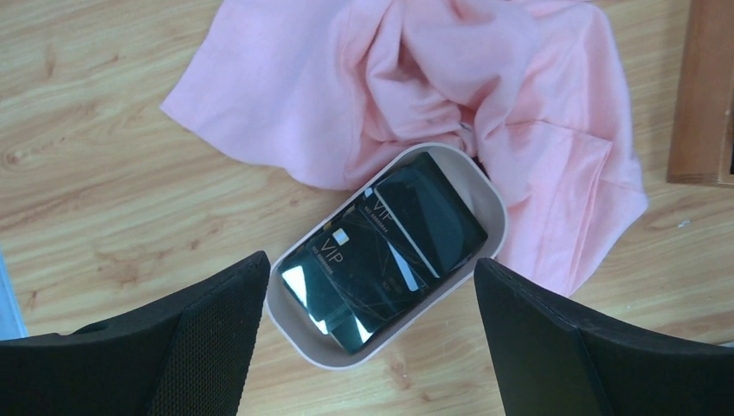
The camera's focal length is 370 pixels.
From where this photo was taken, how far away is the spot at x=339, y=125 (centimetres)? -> 28.3 cm
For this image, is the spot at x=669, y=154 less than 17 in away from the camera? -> Yes
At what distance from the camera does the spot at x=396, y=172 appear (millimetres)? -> 289 mm
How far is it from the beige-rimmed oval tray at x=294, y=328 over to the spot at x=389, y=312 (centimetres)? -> 7.6 cm
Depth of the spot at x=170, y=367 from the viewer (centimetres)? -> 7.7 cm
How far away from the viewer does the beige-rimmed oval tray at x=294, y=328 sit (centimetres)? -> 29.2 cm
